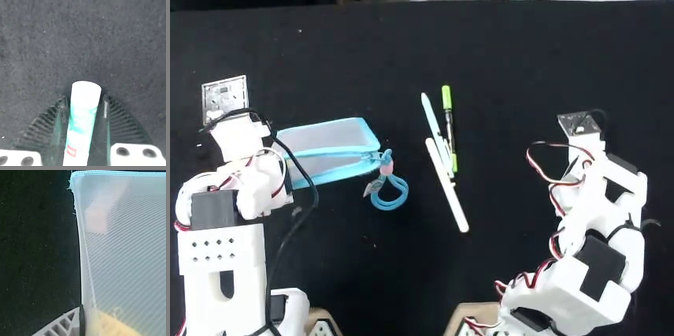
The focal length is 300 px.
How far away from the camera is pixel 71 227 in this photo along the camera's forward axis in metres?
0.26

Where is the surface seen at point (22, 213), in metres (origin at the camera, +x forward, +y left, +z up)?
(0.258, 0.049, 0.032)

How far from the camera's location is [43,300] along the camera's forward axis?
244 mm

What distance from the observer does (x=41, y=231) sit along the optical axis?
254 mm

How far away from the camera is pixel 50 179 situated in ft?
0.85

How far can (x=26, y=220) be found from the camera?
0.842 ft

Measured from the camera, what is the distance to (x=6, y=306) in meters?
0.25

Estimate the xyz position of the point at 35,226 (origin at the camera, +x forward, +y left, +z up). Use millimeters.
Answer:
(255, 38, 21)

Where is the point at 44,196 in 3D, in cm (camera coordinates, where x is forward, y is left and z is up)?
(25.9, 3.1, 4.7)

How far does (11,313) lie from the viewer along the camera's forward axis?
24.5 centimetres

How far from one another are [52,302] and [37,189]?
9.5 centimetres

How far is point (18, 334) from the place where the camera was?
242mm

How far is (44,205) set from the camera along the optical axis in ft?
0.84
